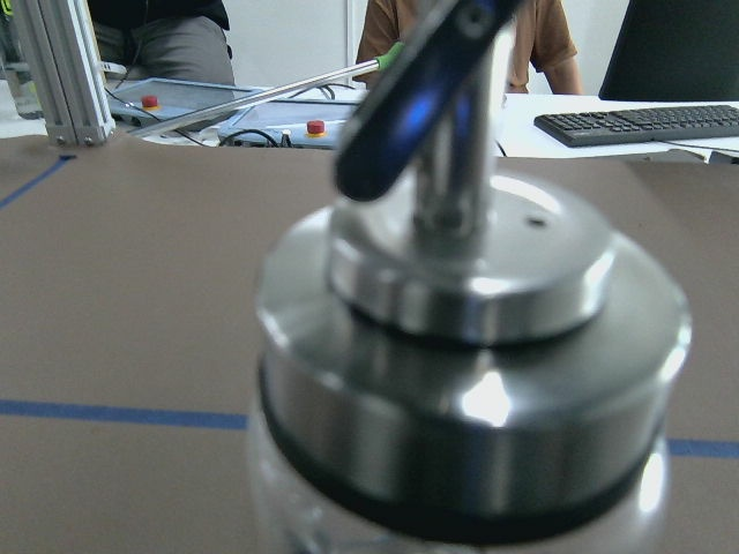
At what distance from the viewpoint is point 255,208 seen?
48.5 cm

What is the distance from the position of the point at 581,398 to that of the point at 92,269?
36.5 cm

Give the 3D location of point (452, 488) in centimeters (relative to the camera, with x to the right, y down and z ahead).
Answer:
(2.0, 5.4, 13.5)

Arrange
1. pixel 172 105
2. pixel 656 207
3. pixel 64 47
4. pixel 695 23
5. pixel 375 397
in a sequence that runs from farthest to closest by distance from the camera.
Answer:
pixel 172 105 > pixel 695 23 > pixel 64 47 > pixel 656 207 > pixel 375 397

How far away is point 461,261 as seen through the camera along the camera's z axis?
145 millimetres

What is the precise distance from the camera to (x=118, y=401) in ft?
0.94

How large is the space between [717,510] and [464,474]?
17.8cm

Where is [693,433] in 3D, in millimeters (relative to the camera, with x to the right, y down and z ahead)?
(166, 82, 275)

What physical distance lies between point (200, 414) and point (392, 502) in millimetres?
169

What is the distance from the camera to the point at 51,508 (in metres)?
0.23

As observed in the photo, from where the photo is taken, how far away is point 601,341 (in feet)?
0.51

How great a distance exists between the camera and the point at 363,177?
0.12 m

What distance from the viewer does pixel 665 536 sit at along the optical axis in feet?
0.74

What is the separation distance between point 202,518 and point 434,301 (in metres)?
0.16

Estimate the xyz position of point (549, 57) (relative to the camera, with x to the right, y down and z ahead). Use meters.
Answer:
(0.479, -0.587, 1.436)

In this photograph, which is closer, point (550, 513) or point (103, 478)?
point (550, 513)

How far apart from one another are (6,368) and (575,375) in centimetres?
31.0

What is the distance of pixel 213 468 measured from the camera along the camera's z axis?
251 mm

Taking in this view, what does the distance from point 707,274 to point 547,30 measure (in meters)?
1.20

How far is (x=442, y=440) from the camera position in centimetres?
12.9

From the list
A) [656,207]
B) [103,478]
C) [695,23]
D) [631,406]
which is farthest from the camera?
[695,23]

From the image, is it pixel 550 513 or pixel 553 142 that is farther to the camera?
pixel 553 142

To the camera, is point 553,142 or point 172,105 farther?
point 172,105
